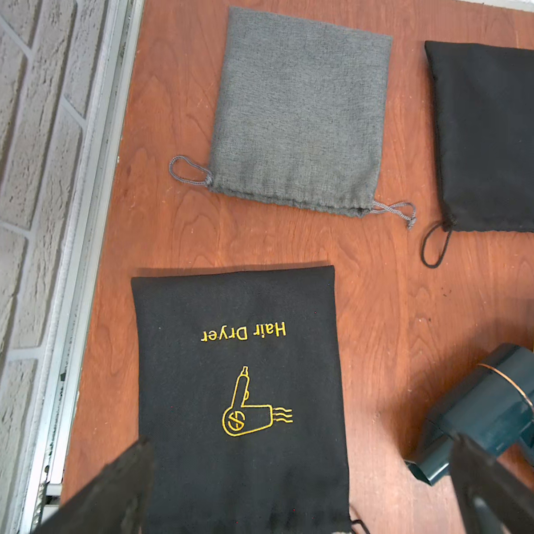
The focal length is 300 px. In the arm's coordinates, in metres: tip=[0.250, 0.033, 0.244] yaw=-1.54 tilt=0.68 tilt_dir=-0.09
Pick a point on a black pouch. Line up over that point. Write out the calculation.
Black pouch: pixel (241, 397)
Spot straight below the gripper: (284, 373)
Offset right in the image ~ -0.045 m
Offset up in the image ~ -0.022 m
Image right, in the arm's axes = (cos(yaw), sin(yaw)) = (cos(-1.54), sin(-1.54)) = (0.031, -1.000)
Image up, in the arm's axes = (-sin(yaw), cos(yaw)) = (1.000, 0.031)
Move = offset right * image right + offset up * image up = -0.045 * (0.031, -1.000) + (-0.022) * (1.000, 0.031) = (-0.023, 0.044) m
Goal = tip + move = (0.250, 0.033) + (-0.023, 0.044) = (0.227, 0.077) m
Length of the move = sqrt((-0.023)**2 + 0.044**2) = 0.050 m
Lined up before the move (within 0.02 m)? 0.050 >= 0.02, so no
